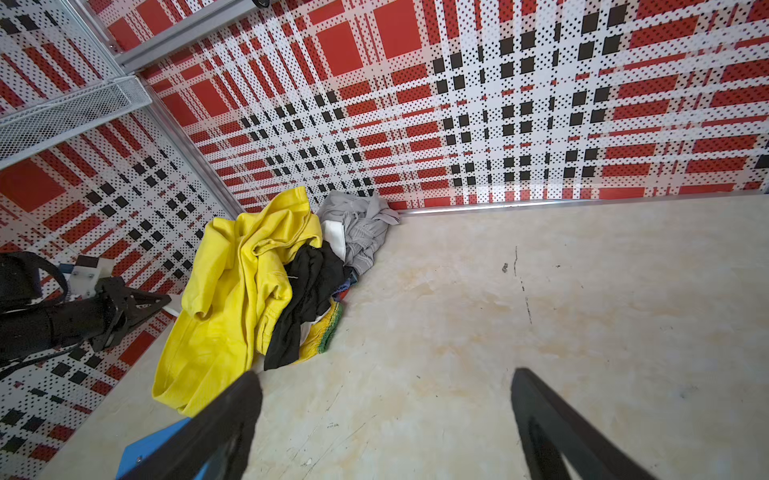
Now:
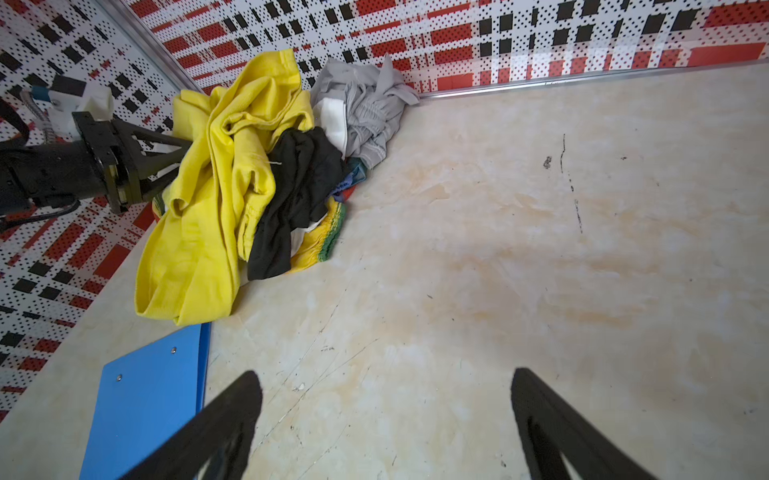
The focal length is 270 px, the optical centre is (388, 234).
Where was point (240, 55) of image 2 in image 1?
[273, 179]
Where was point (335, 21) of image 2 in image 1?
[348, 161]
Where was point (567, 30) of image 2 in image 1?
[513, 173]
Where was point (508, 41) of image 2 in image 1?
[473, 178]
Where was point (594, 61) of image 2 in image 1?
[535, 192]
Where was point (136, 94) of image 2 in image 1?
[187, 206]
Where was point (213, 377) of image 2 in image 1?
hidden
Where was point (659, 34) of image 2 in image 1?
[575, 178]
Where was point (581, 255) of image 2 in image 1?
[532, 342]
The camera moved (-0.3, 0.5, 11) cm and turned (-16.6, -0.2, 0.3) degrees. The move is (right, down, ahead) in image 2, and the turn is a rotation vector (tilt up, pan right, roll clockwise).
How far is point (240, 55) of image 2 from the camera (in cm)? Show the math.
Same point in image 1: (273, 179)
Lens distortion: small, but non-square pixels can throw off triangulation
Depth by eye ≈ 57.8 cm
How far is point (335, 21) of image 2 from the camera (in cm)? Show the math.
Same point in image 1: (348, 161)
Lens distortion: small, but non-square pixels can throw off triangulation
Depth by eye ≈ 47.6 cm
